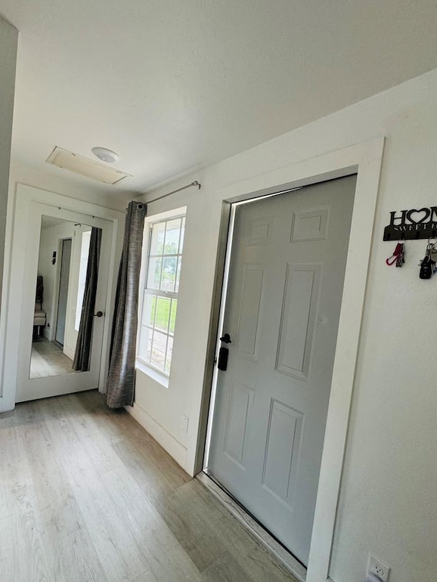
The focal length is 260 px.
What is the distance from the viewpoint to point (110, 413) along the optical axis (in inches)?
101

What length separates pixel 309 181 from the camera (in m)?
1.35

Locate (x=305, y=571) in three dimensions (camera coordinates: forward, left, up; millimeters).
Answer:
(1238, -431, -1396)

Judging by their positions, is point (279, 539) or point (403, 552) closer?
point (403, 552)

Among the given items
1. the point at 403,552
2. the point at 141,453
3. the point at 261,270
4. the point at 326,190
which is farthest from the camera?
the point at 141,453

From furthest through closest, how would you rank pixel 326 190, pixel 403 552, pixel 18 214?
pixel 18 214 > pixel 326 190 > pixel 403 552

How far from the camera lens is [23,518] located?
1382 millimetres

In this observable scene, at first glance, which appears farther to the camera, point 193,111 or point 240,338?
point 240,338

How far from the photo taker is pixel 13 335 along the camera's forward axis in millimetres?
2453

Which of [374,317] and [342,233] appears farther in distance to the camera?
[342,233]

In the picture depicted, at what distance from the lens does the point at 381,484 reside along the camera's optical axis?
0.97 metres

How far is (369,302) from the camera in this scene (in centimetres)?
105

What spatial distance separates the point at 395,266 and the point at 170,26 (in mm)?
1164

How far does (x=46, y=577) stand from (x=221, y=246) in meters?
1.88

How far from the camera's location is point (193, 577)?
1176 millimetres

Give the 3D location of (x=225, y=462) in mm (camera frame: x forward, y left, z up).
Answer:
(1738, -50, -1172)

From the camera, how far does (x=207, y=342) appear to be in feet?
5.88

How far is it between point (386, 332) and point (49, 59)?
175cm

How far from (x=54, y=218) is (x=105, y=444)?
2138mm

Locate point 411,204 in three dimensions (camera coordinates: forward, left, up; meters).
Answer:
(0.98, -0.72, 0.32)

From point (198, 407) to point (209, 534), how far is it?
68 cm

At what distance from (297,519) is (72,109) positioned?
2.46 meters

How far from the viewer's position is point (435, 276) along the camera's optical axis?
0.90 m
